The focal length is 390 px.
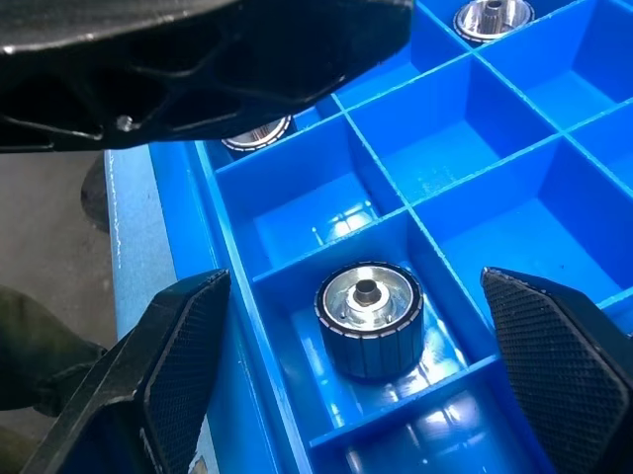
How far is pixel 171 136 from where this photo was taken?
6.2 cm

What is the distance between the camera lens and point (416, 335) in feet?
0.344

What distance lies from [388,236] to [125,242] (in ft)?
0.370

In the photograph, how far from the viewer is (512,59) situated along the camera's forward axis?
0.148 metres

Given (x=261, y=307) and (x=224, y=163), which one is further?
(x=224, y=163)

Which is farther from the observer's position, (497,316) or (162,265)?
(162,265)

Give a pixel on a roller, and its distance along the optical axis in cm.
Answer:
(368,317), 10.4 cm

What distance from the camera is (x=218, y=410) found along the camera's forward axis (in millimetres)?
90

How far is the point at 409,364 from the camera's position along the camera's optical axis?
109mm

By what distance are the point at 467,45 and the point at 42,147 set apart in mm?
142

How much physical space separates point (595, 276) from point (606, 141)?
45 millimetres

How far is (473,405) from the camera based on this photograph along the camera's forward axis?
104 millimetres

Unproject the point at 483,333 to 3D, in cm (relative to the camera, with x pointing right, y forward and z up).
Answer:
(4.3, 9.7, -2.4)

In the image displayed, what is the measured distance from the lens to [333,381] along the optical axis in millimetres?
119

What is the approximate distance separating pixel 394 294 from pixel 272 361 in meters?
0.038

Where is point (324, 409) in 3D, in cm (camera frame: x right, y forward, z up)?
(0.4, 11.3, -5.0)

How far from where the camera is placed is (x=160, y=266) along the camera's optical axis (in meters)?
0.157

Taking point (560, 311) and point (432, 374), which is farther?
point (432, 374)
